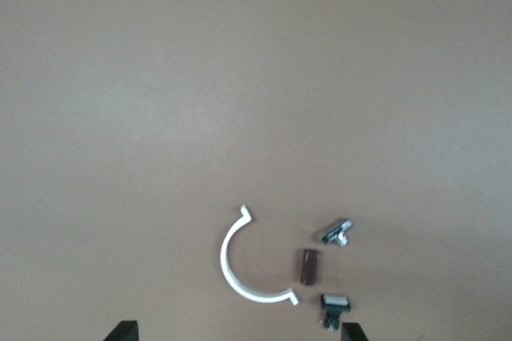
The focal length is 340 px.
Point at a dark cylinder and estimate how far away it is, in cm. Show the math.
Position in the image: (310, 257)
Endpoints: (307, 284), (312, 249)
Span in pixels = sqrt((312 - 307)^2 + (284 - 249)^2) = 35 px
Real span: about 6.2 cm
Depth = focal length * real span / span in pixels = 340 * 6.2 / 35 = 60.2 cm
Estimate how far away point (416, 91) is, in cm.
57.5
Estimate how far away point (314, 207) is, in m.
0.608
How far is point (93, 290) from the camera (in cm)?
64.5
